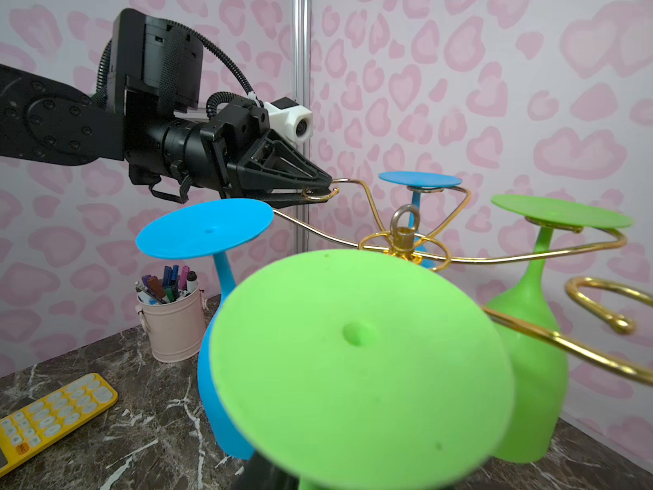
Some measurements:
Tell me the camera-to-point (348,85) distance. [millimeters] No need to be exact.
Approximately 635 mm
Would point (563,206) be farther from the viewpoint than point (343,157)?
No
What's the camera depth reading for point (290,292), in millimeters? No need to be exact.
Approximately 83 mm
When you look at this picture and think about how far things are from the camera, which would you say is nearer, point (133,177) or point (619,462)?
Point (133,177)
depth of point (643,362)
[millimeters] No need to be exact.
Approximately 358 mm
